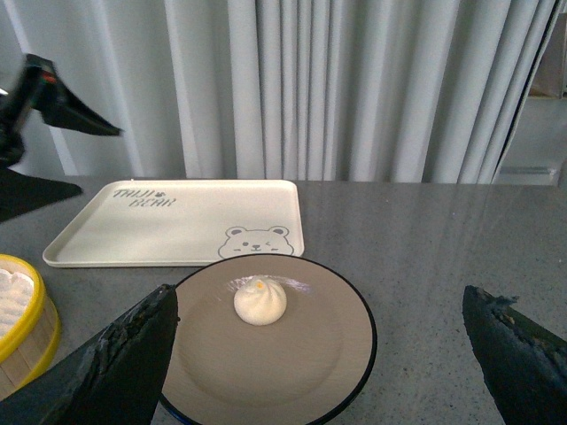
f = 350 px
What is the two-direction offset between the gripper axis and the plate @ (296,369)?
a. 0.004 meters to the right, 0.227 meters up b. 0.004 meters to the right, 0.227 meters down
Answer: b
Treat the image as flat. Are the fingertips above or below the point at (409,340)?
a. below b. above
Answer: b
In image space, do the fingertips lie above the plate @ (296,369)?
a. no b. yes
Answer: b
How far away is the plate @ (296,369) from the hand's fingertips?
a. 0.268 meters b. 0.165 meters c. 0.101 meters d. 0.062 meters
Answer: a
